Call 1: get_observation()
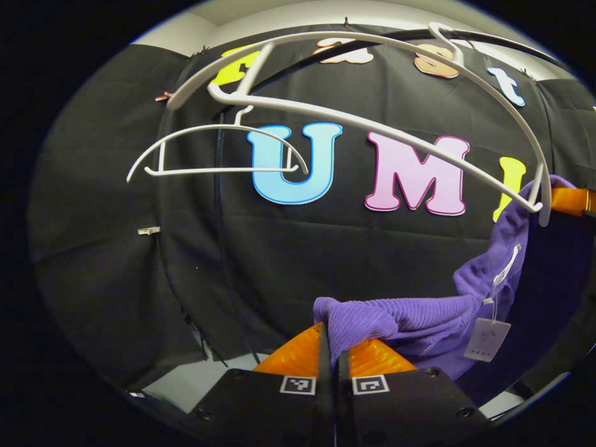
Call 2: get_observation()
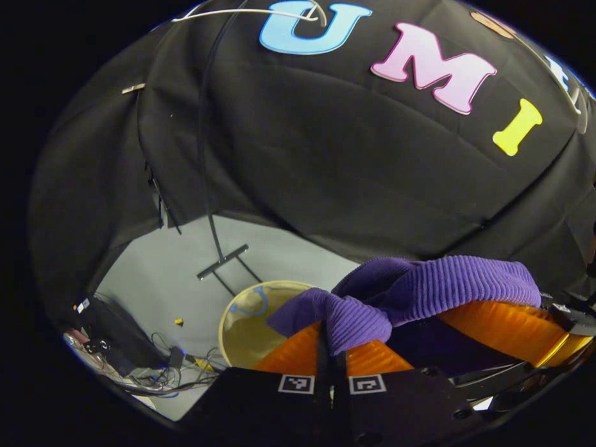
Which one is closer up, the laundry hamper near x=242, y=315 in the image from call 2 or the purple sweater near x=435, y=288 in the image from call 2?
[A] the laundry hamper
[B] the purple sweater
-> B
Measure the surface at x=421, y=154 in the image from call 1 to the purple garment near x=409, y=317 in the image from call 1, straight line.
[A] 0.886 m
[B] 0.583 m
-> B
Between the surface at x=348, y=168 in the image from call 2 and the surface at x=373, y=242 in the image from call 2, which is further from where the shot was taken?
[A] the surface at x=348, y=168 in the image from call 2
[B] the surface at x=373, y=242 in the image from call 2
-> B
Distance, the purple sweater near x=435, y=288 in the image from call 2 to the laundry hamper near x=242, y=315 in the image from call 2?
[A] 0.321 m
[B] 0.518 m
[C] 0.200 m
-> B
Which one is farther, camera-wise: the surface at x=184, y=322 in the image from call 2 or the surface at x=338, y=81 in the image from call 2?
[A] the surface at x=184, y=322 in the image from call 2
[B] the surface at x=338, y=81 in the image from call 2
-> A
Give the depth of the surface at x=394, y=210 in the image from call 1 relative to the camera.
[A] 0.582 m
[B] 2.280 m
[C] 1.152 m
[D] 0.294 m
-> A
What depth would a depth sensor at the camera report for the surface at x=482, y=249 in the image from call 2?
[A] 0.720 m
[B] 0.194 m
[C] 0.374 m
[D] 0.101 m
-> A
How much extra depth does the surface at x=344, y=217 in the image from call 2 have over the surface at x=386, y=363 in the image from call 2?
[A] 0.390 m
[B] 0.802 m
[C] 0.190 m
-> B
